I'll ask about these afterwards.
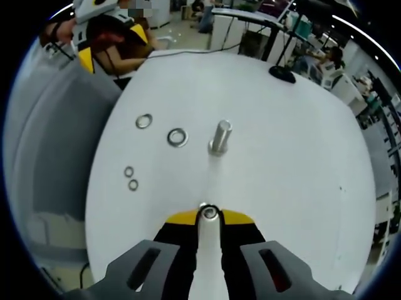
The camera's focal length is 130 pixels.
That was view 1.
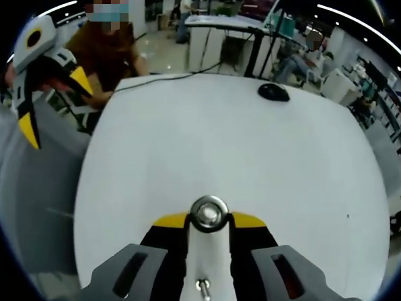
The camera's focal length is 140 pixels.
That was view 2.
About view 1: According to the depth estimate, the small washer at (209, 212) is 13 centimeters from the camera.
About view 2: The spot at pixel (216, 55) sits 168 centimeters from the camera.
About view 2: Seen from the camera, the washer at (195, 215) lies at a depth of 13 centimeters.
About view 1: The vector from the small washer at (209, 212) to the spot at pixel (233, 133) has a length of 15 centimeters.
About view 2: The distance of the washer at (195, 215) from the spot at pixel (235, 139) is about 18 centimeters.
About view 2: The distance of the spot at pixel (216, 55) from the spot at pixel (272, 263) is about 216 centimeters.
